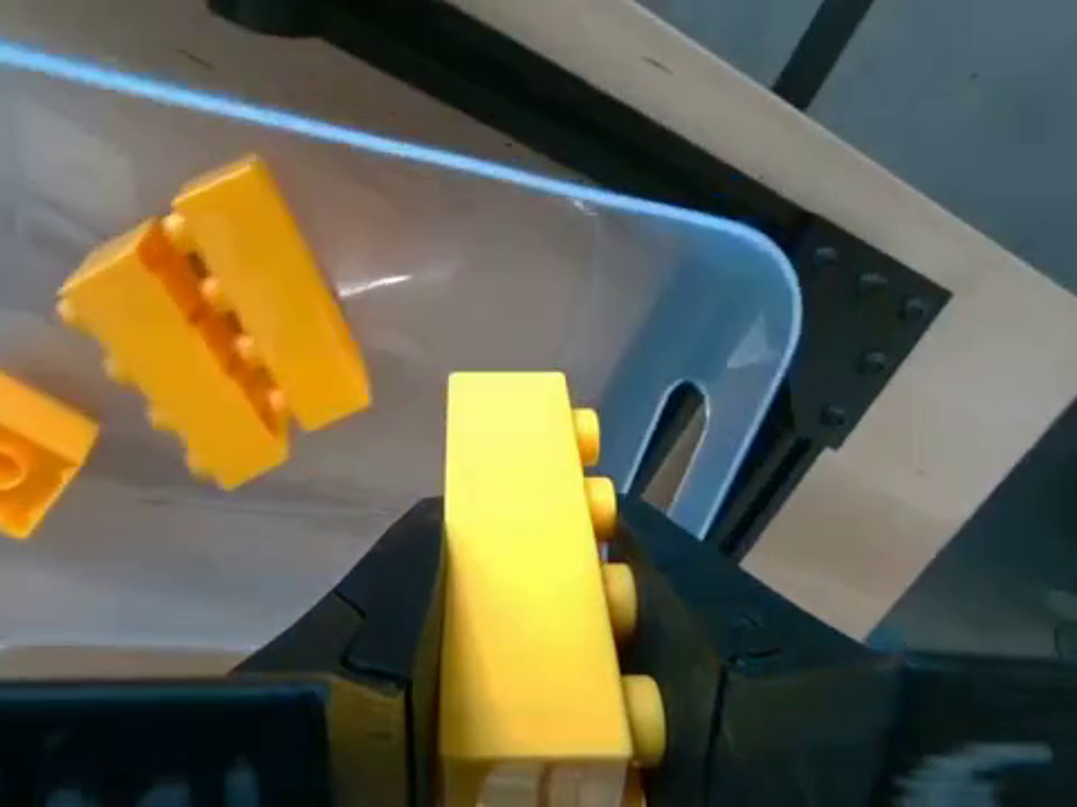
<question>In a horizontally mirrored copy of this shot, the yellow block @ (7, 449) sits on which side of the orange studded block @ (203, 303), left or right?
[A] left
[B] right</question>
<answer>B</answer>
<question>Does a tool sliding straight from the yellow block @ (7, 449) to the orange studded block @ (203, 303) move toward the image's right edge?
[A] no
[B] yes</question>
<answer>B</answer>
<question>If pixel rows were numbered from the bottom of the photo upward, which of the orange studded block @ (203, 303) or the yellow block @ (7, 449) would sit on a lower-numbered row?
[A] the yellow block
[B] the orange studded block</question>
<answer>A</answer>
